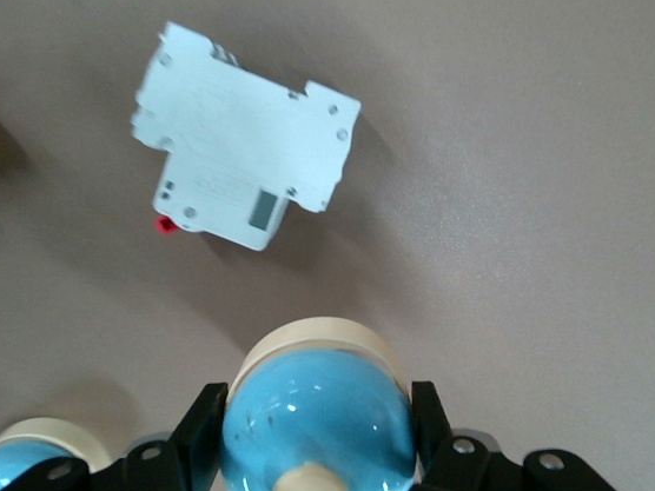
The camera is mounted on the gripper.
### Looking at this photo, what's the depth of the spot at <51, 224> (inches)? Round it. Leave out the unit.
8

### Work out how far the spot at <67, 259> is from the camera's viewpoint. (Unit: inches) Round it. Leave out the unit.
8

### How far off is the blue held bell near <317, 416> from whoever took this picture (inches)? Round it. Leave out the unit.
5

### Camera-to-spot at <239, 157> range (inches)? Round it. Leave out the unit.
7

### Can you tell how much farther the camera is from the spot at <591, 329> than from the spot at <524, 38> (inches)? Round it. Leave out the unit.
1

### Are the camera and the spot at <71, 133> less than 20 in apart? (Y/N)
Y.

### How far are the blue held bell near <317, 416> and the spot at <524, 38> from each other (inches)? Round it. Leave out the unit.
7

